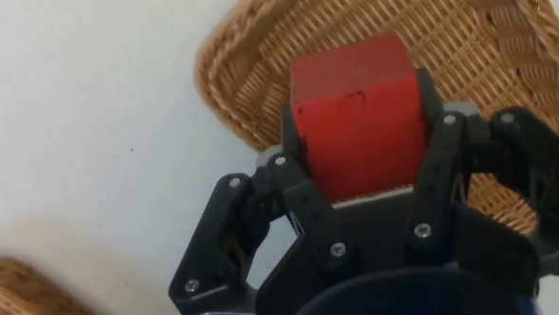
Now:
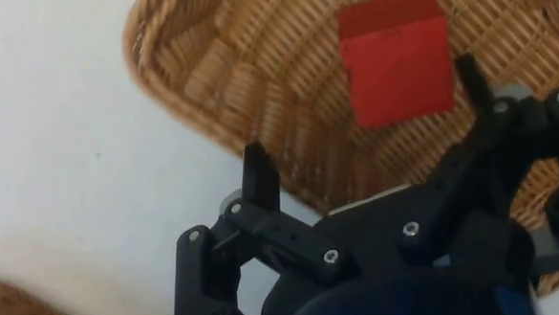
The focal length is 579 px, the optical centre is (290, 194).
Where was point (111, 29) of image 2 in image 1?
[166, 45]
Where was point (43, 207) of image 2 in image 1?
[71, 193]
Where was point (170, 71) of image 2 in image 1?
[227, 86]
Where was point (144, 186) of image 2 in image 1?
[168, 181]
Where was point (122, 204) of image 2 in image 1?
[144, 196]
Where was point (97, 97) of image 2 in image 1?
[142, 100]
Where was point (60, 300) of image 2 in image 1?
[68, 281]
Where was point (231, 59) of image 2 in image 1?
[268, 80]
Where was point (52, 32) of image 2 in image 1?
[113, 41]
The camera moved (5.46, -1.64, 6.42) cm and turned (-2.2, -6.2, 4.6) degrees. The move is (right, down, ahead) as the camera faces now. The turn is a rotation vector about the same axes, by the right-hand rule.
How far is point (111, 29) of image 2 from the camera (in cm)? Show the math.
In image 1: (166, 45)
Lens distortion: small
Without the rotation = (166, 45) rotated by (2.2, 6.2, -4.6) degrees = (217, 32)
Parallax in x = 217 - 111 = 106 px
Pixels from centre = 217 - 290 = -73 px
Depth = (focal length * move right - pixels from centre * move ahead) / parallax = (579 * 5.46 - (-73) * 6.42) / 106 = (3161.34 - (-468.66)) / 106 = 3630 / 106 = 34.2 cm
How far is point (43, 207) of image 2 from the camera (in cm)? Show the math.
In image 1: (71, 193)
Lens distortion: small
Without the rotation = (71, 193) rotated by (2.2, 6.2, -4.6) degrees = (140, 186)
Parallax in x = 140 - 43 = 97 px
Pixels from centre = 140 - 290 = -150 px
Depth = (focal length * move right - pixels from centre * move ahead) / parallax = (579 * 5.46 - (-150) * 6.42) / 97 = (3161.34 - (-963)) / 97 = 4124.34 / 97 = 42.5 cm
